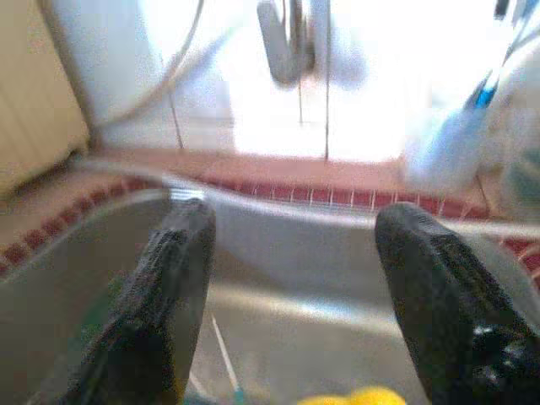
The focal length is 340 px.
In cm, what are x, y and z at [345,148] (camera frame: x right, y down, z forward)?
(8.0, -5.5, 36.5)

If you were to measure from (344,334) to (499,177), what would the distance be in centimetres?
20.7

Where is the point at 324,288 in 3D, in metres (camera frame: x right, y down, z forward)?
(0.057, 0.095, 0.361)

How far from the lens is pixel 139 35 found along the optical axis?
1.202 ft

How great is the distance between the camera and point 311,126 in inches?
14.36

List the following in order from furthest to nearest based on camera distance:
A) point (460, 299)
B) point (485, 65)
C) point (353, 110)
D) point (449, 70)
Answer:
point (353, 110) > point (449, 70) > point (485, 65) > point (460, 299)

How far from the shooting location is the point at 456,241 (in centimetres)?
7.3

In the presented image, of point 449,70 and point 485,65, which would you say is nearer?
point 485,65

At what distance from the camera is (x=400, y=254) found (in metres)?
0.085

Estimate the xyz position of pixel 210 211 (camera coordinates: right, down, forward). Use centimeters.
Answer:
(-1.7, 0.3, 9.4)

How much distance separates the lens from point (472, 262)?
68 millimetres

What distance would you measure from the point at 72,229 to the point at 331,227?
24.8 centimetres

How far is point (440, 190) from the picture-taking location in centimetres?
29.5

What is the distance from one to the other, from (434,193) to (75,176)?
37.0cm

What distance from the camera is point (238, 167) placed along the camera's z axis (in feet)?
1.234

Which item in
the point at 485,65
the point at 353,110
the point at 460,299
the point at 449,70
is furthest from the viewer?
the point at 353,110

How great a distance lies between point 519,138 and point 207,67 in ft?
0.951

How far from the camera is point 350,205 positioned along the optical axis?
308 millimetres

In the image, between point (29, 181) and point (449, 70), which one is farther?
point (29, 181)

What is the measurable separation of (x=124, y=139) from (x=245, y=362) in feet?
1.018

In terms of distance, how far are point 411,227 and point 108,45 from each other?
1.356ft

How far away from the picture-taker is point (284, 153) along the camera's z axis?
0.390 meters

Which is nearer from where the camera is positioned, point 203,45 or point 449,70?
point 449,70
